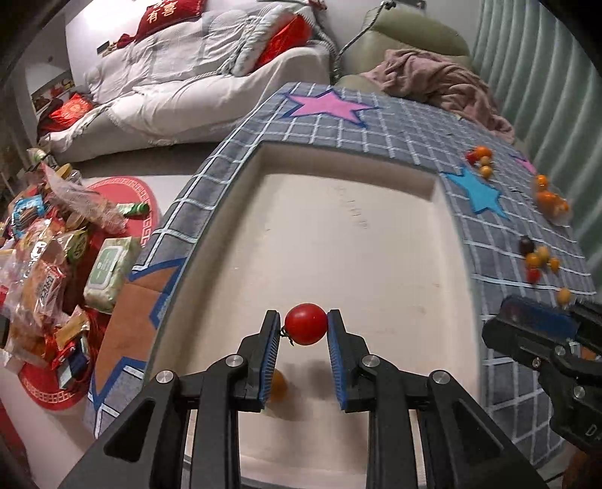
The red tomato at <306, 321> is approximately 0.022 m in width.
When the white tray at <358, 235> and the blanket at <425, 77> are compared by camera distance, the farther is the blanket.
